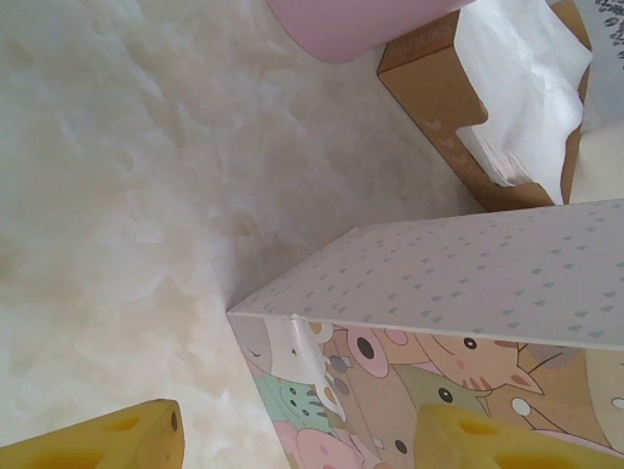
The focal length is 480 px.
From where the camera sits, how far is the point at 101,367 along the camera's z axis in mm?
193

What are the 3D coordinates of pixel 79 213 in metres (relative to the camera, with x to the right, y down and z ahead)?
(-0.096, -0.008, 0.193)

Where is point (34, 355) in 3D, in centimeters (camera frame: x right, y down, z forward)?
(-10.7, 4.6, 17.7)

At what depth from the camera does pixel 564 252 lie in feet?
0.540

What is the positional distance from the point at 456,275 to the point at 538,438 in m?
0.105

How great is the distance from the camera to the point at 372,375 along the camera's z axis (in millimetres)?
177

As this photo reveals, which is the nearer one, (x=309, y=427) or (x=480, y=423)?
(x=480, y=423)

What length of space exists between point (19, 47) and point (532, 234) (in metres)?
0.212

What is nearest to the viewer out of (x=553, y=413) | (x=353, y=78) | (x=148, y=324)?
(x=553, y=413)

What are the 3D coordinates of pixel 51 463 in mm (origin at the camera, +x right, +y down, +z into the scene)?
(-39, 35, 69)

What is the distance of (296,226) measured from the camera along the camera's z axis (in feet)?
0.904

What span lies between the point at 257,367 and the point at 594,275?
0.513 feet

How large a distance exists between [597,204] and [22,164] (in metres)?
0.228

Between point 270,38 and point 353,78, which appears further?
point 353,78

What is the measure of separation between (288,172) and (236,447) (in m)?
0.150

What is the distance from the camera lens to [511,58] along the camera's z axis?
0.385 meters

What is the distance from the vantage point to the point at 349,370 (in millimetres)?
186

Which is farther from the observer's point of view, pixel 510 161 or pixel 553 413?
pixel 510 161

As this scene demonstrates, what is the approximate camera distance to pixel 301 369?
210 mm

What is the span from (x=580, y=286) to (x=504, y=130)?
0.848 ft

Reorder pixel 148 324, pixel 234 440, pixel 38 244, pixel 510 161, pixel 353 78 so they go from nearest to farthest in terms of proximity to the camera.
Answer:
pixel 38 244
pixel 148 324
pixel 234 440
pixel 353 78
pixel 510 161

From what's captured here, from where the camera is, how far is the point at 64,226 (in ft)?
0.618

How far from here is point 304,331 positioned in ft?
0.642
